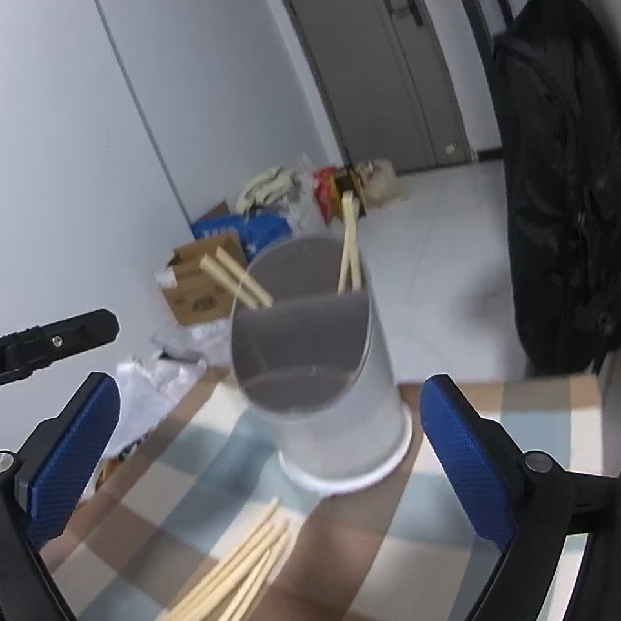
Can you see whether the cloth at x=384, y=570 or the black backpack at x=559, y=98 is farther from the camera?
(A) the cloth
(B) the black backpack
(B) the black backpack
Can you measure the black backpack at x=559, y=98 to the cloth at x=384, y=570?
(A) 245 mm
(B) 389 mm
(B) 389 mm
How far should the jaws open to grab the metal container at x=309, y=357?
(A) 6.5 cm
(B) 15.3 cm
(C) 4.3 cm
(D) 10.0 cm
(D) 10.0 cm
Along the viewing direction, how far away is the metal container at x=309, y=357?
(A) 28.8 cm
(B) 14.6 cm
(A) 28.8 cm
